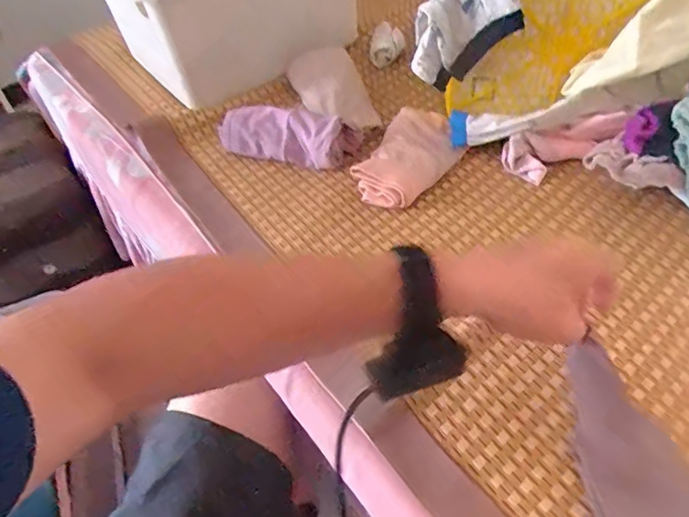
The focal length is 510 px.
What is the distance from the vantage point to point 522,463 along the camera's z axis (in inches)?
15.90

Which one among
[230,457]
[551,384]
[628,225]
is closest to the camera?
[551,384]

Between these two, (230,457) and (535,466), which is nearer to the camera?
(535,466)

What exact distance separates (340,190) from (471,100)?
21.0 cm

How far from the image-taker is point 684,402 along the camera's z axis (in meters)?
0.42

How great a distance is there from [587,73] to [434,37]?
181 mm

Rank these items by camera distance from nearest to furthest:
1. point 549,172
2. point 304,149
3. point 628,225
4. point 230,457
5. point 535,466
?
point 535,466 < point 230,457 < point 628,225 < point 549,172 < point 304,149

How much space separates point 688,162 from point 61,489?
2.591 ft

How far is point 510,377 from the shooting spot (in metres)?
0.45

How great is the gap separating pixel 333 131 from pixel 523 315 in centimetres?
37.6

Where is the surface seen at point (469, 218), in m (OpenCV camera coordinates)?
(0.148, -0.047, 0.597)

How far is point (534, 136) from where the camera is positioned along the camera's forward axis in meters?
0.61

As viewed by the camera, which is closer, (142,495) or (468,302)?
(468,302)

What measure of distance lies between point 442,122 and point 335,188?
0.17 meters

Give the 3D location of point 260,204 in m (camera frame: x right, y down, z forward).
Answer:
(-0.105, -0.068, 0.660)

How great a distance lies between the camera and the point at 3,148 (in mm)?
1400

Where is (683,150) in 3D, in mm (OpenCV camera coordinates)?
(348, -111, 508)

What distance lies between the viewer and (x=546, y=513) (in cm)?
37.6

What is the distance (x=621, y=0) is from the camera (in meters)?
0.55

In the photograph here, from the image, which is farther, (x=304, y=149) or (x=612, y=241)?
(x=304, y=149)

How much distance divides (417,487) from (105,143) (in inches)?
26.75

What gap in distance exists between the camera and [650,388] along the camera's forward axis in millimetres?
430

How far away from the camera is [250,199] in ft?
2.20
